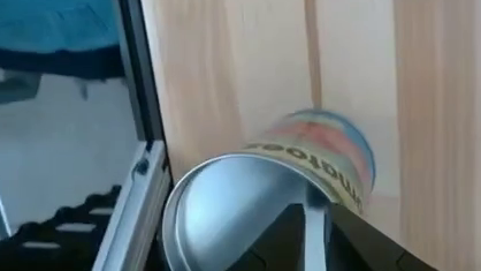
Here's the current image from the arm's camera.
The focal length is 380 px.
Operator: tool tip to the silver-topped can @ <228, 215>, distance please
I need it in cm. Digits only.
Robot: 4.1
